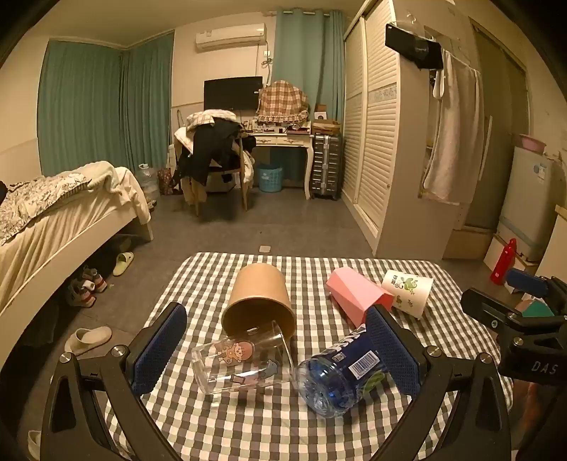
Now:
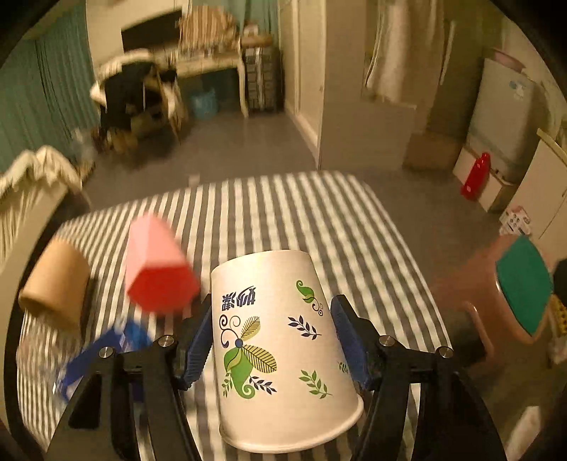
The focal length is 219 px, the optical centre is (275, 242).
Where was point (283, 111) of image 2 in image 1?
[341, 198]
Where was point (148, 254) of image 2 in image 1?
[378, 289]
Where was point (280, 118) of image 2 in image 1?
[338, 205]
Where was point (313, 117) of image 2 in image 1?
[374, 209]
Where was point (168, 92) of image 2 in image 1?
[247, 157]
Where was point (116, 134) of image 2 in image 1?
[190, 184]
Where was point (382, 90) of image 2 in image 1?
[435, 190]
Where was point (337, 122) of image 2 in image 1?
[397, 217]
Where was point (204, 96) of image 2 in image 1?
[271, 170]
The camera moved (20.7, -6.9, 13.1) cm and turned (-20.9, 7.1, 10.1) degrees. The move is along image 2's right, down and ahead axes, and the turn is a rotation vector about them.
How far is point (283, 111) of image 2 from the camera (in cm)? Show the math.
Same point in image 1: (341, 198)
Lens distortion: too large to triangulate
Depth ≈ 200.1 cm
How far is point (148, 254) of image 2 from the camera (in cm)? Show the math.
Same point in image 1: (378, 289)
Lens distortion: too large to triangulate
Depth ≈ 15.3 cm
